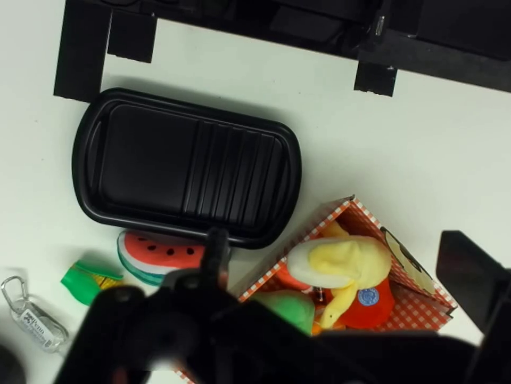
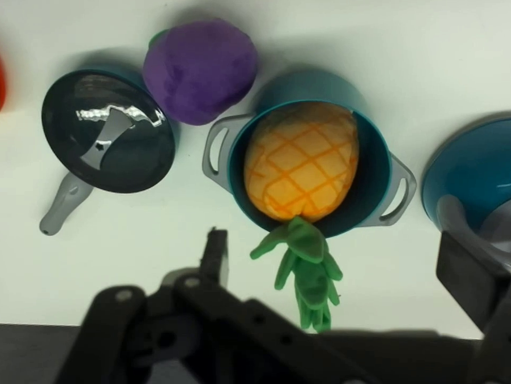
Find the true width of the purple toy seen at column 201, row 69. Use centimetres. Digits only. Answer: 7.9
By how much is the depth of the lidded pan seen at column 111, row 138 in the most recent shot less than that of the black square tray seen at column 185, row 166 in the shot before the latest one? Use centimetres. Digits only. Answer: 15.0
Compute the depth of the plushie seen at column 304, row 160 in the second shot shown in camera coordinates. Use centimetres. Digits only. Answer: 24.7
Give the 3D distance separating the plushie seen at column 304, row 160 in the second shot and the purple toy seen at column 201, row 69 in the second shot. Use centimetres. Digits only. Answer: 9.2
